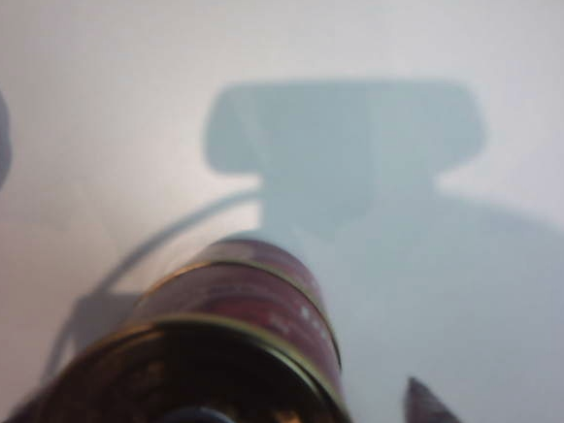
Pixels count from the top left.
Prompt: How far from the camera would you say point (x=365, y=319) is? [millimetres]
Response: 143 mm

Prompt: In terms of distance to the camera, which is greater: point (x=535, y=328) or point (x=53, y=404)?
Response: point (x=535, y=328)

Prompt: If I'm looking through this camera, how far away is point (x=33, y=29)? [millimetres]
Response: 135 mm

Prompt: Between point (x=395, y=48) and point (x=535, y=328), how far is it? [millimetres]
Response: 99 mm

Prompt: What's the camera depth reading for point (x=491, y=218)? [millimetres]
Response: 138 mm

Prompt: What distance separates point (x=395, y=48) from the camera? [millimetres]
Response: 134 mm

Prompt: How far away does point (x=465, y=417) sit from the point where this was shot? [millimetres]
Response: 146 mm

